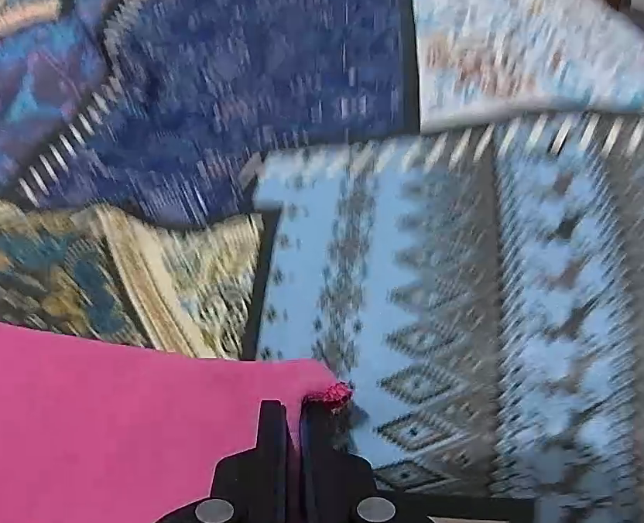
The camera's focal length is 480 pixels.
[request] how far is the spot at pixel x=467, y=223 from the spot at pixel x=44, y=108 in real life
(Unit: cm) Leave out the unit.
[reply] 28.5
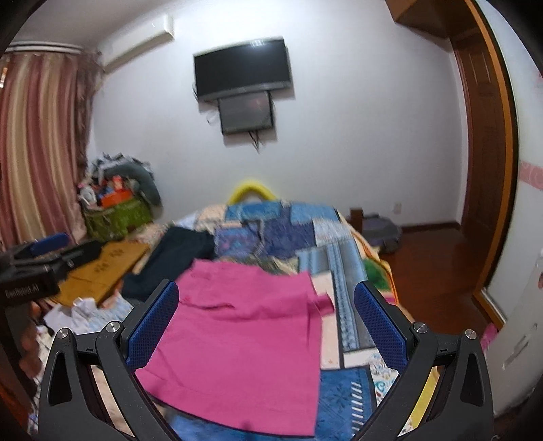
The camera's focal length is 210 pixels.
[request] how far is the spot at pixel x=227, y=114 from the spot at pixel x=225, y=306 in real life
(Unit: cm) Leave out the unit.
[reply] 142.2
